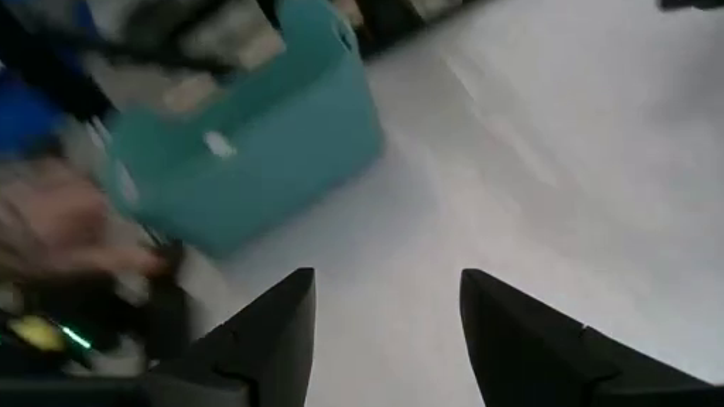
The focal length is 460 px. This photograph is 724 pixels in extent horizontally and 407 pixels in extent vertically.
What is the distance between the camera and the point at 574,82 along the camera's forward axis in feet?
1.40

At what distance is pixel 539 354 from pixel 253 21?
774 millimetres

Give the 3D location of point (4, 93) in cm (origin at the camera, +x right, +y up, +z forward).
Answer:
(-158.2, 48.6, 195.6)

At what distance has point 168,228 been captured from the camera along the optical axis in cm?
42.5

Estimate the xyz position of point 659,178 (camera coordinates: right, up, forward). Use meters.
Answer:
(0.220, 0.018, 0.344)

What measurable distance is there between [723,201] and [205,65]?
1.679 feet

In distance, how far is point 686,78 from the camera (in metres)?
0.38

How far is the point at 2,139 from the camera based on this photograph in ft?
6.72

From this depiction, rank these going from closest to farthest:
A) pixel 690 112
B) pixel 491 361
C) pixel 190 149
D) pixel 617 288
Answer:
pixel 491 361
pixel 617 288
pixel 690 112
pixel 190 149

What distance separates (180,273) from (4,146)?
2.20 metres

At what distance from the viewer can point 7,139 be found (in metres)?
2.06

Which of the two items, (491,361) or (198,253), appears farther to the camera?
(198,253)

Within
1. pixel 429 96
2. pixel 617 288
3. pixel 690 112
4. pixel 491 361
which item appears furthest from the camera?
pixel 429 96

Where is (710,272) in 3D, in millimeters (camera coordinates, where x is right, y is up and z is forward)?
(222, -44, 296)

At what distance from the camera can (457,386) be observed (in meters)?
0.31

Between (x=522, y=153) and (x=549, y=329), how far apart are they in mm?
355

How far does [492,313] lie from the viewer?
0.282ft

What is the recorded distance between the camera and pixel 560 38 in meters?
0.47

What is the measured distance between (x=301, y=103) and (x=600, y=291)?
0.27m

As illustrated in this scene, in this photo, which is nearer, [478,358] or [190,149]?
[478,358]

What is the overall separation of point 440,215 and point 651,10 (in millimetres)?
284

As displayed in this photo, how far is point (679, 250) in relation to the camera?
0.31 m

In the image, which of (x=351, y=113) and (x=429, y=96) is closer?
(x=351, y=113)
